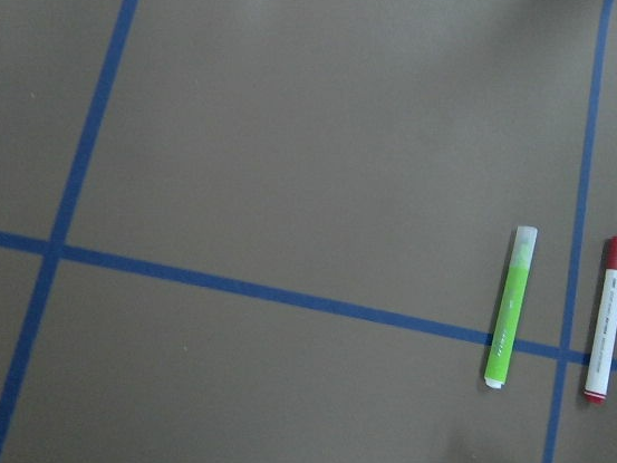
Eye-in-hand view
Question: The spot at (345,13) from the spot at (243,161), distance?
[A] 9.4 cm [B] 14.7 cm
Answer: [B]

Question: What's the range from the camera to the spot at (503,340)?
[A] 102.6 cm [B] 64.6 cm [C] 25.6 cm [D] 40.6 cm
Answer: [D]

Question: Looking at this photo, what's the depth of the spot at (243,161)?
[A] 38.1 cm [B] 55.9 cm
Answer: [A]

